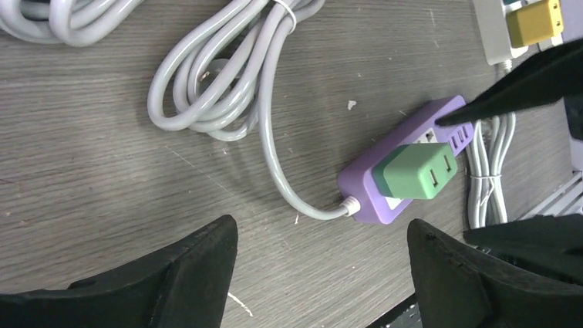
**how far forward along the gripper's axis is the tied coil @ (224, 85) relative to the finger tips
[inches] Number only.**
3.1

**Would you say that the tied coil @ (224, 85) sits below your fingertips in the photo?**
no

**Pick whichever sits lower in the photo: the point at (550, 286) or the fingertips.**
the point at (550, 286)

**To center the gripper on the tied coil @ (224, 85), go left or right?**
left

